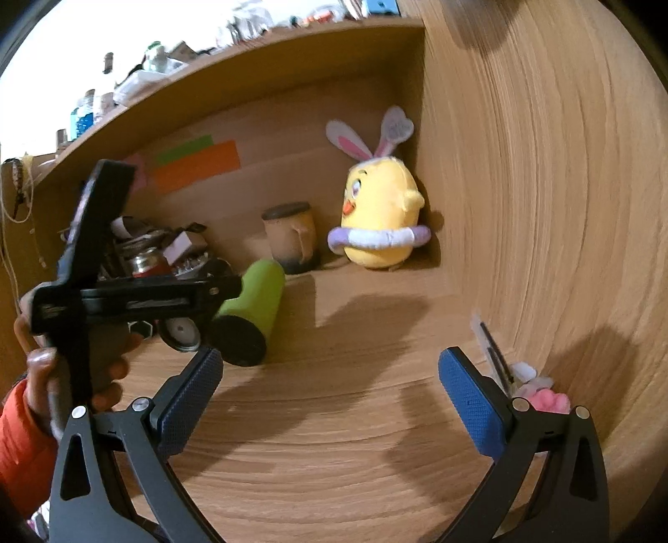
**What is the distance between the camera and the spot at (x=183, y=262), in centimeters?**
45.2

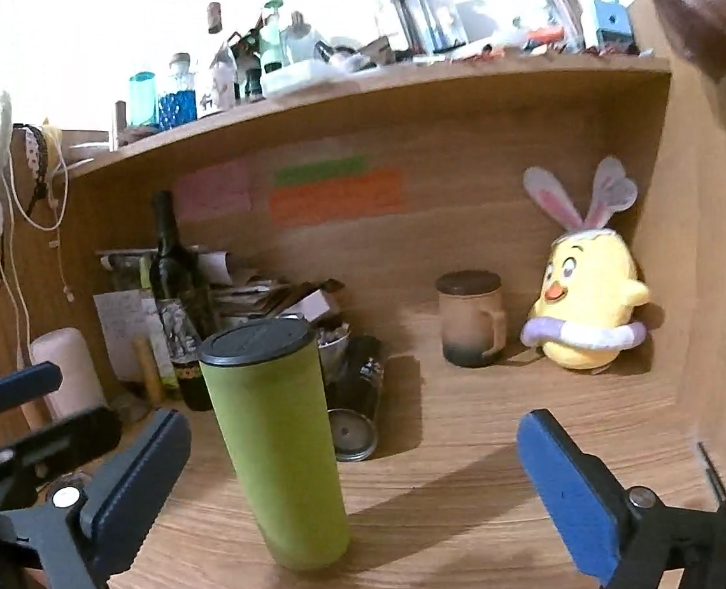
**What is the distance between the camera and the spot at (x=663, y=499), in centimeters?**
21.7

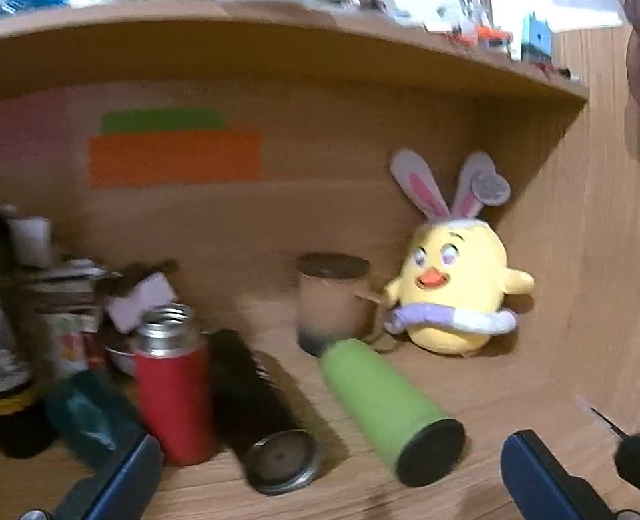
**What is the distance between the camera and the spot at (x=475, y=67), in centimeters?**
34.5

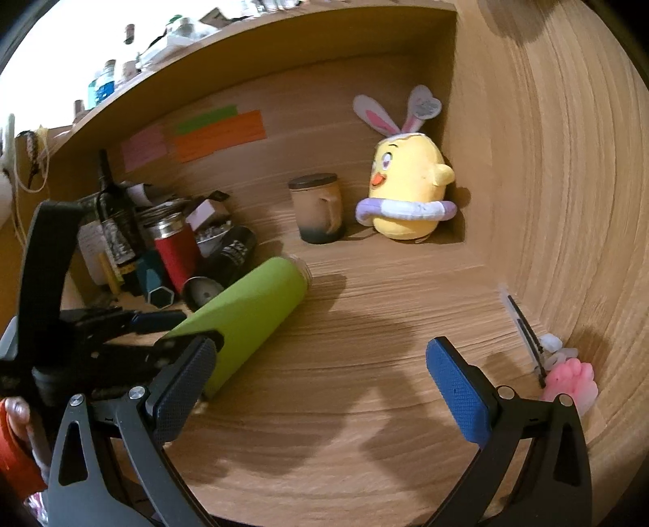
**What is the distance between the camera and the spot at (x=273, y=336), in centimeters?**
25.3

